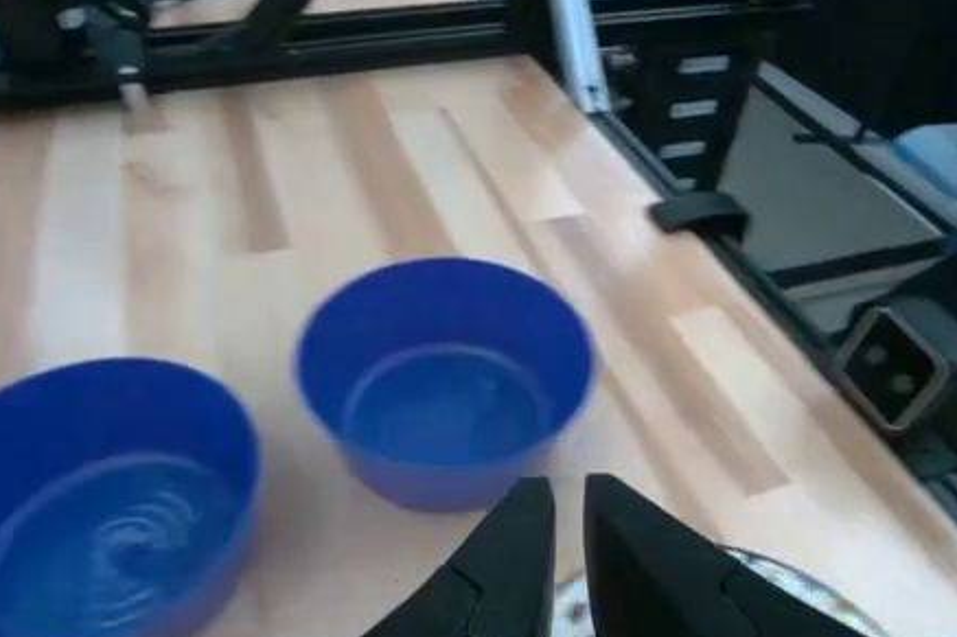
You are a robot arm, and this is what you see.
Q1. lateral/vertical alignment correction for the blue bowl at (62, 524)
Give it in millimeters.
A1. 190 to the left / 92 down

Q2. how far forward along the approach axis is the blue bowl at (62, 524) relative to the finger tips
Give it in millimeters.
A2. 149

